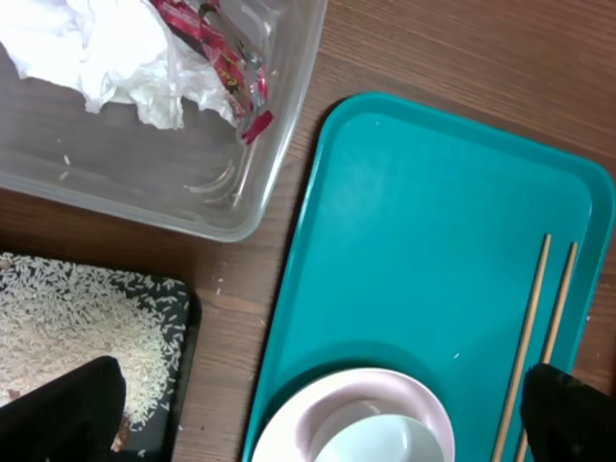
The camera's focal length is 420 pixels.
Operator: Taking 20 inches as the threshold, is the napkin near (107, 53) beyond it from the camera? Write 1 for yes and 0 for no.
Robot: 0
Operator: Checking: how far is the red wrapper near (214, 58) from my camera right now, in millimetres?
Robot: 284 millimetres
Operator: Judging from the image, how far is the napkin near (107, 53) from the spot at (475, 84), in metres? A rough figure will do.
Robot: 0.30 metres
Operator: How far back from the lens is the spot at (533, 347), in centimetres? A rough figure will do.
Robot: 41 centimetres
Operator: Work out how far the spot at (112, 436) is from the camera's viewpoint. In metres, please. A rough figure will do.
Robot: 0.09 metres
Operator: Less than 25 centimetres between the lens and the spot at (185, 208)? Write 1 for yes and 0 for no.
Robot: 0
